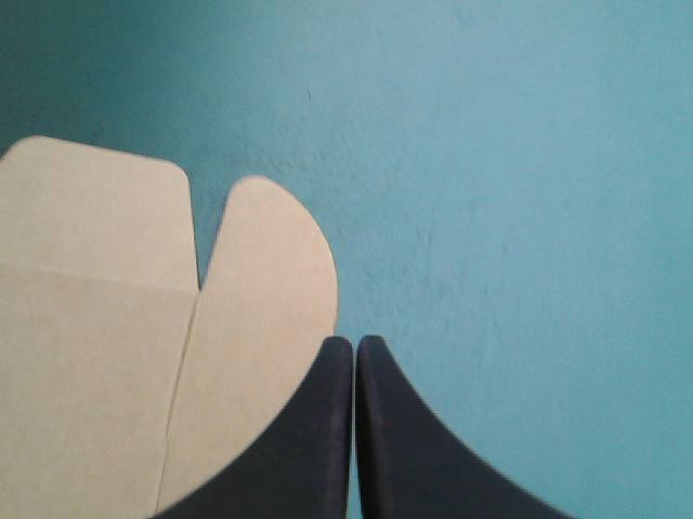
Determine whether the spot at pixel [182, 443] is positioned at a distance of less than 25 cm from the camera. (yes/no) No
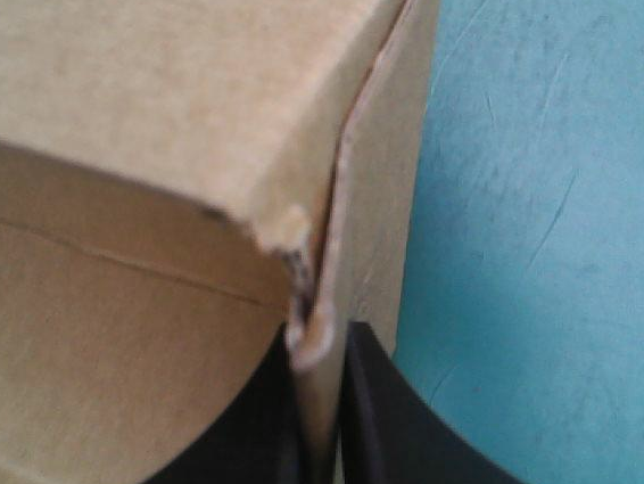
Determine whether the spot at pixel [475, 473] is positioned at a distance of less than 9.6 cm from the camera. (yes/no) Yes
